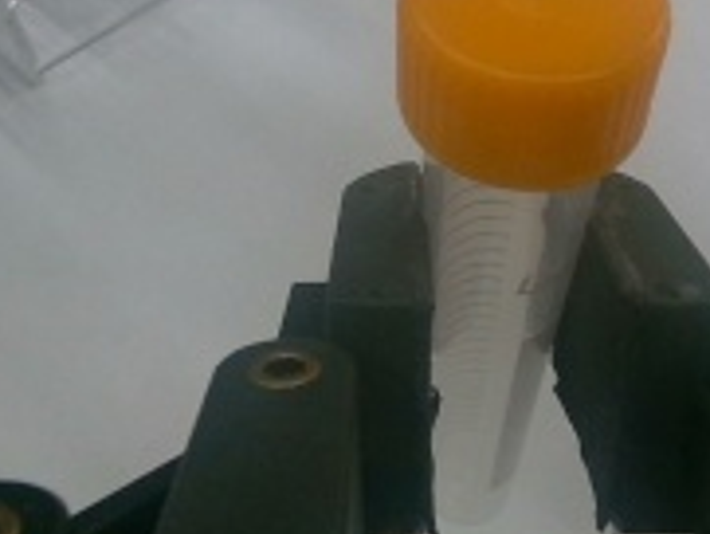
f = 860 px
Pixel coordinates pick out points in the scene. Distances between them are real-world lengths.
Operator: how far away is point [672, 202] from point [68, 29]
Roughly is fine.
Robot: 21 centimeters
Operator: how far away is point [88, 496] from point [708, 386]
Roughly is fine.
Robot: 17 centimeters
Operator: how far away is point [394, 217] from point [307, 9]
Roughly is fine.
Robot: 24 centimeters
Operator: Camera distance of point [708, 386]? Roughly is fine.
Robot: 8 centimeters
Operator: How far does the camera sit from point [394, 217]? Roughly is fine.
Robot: 8 centimeters
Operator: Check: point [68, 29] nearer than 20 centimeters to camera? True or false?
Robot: False
